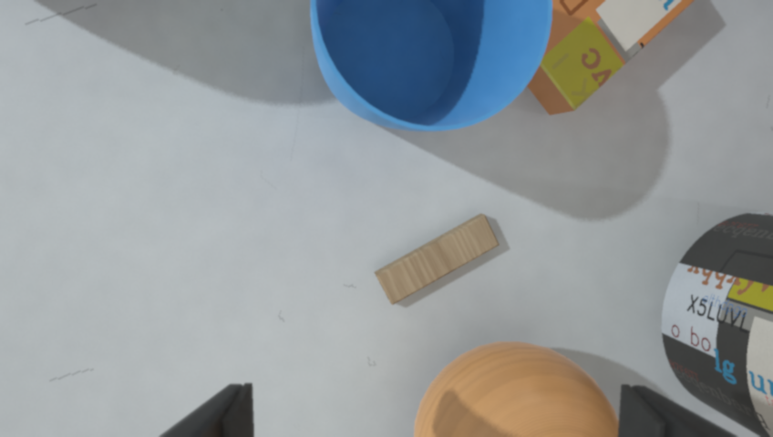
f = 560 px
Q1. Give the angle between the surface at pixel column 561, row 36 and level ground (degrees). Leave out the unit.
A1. 0

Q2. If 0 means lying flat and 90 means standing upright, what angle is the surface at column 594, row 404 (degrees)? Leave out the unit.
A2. 51

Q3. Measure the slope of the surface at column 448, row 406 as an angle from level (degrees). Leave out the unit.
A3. 77

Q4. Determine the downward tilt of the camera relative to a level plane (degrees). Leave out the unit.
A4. 78

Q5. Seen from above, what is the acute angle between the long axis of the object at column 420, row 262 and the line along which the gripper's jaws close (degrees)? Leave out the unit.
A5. 27

